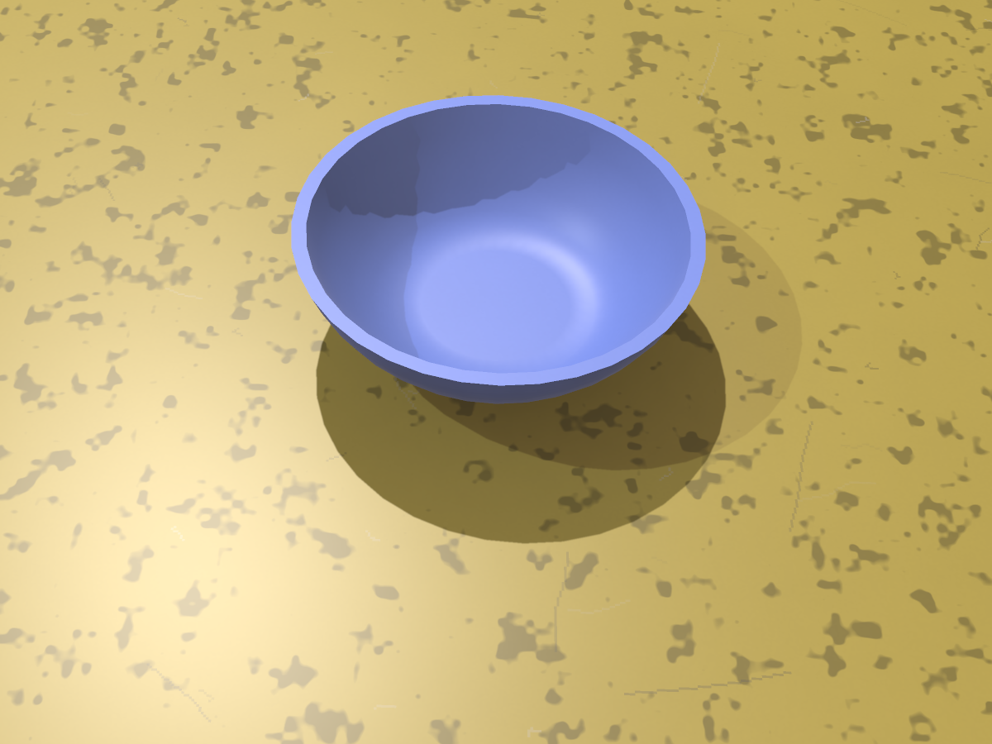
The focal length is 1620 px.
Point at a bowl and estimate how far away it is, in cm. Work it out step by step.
Position in the image: (498, 246)
Opposite edges: (292, 249), (705, 249)
Size in the image = 705 - 292 = 413 px
True size ~ 8.2 cm
Distance from the camera = focal length * true size / size in the image = 1620 * 8.2 / 413 = 32.2 cm
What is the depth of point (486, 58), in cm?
40.2
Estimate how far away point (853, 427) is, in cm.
32.8
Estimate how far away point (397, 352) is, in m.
0.302
